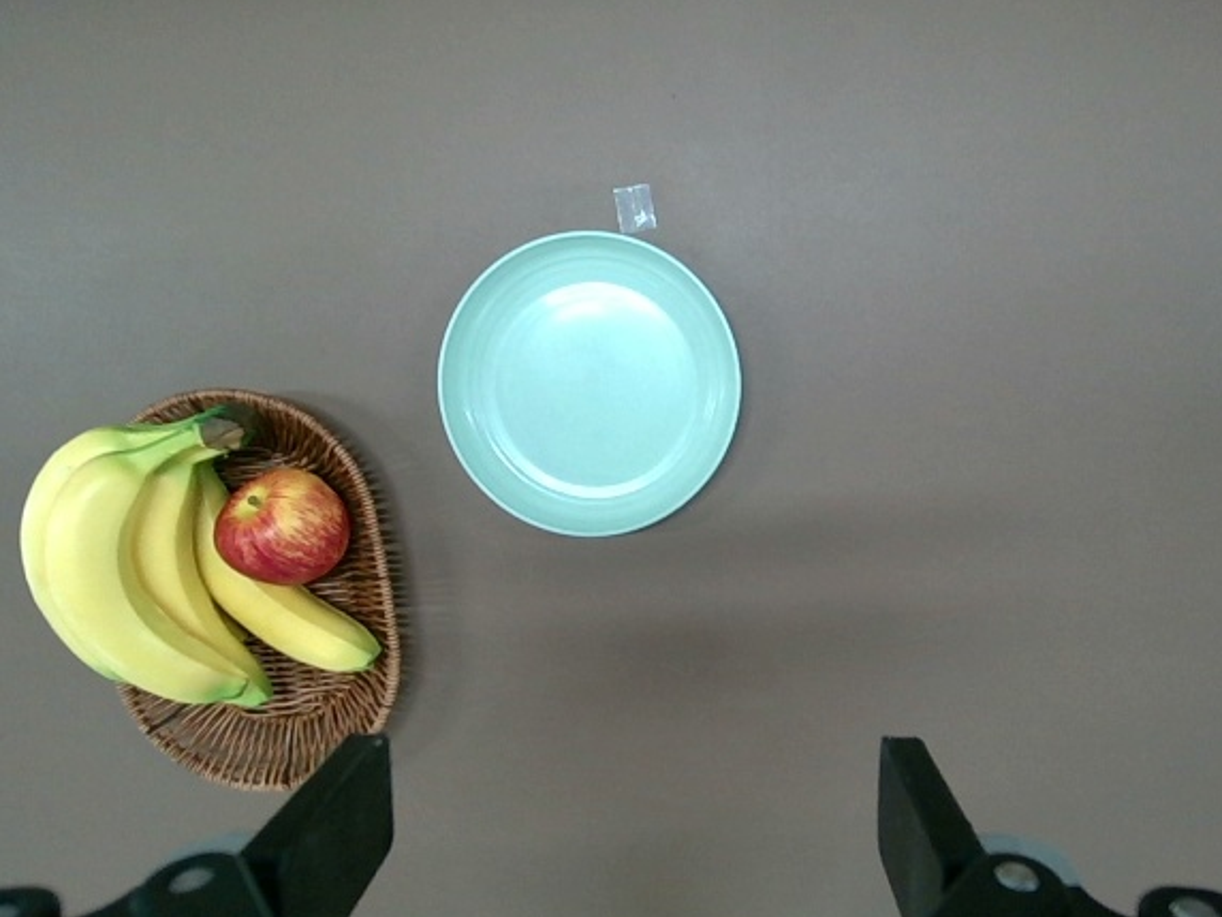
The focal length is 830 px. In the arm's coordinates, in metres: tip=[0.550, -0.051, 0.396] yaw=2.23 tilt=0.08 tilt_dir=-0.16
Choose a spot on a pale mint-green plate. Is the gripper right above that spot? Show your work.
Pale mint-green plate: pixel (590, 366)
Where the gripper would land: (707, 453)
Gap right in the picture ≈ -0.077 m
Gap up in the picture ≈ 0.057 m
Picture right, in the arm's axes = (cos(yaw), sin(yaw)) = (cos(2.23), sin(2.23)) = (-0.612, 0.790)
Picture up, in the arm's axes = (-sin(yaw), cos(yaw)) = (-0.790, -0.612)
Move = gap right × picture right + gap up × picture up = -0.077 × (-0.612, 0.790) + 0.057 × (-0.790, -0.612) = (0.002, -0.096) m
Goal = tip + move = (0.550, -0.051) + (0.002, -0.096) = (0.552, -0.147) m
Distance to move = √(0.002² + (-0.096)²) = 0.096 m
Lined up (within 0.02 m)? 0.096 ≥ 0.02, so no
